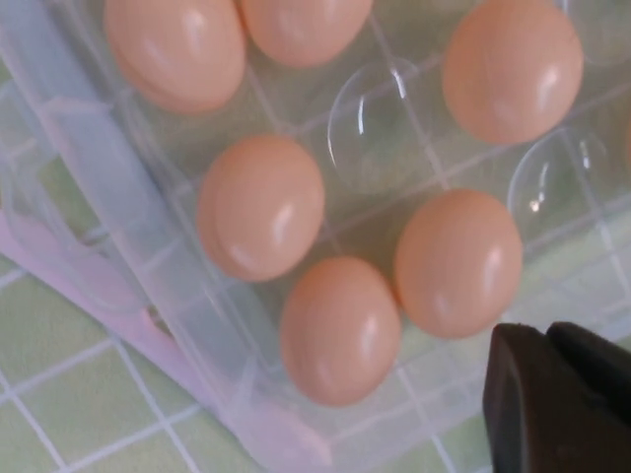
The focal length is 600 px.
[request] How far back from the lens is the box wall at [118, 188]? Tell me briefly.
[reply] Somewhere near 21 cm.
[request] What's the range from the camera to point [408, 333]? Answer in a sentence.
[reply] It's roughly 22 cm from the lens.
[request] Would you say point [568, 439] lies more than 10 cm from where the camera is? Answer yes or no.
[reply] no
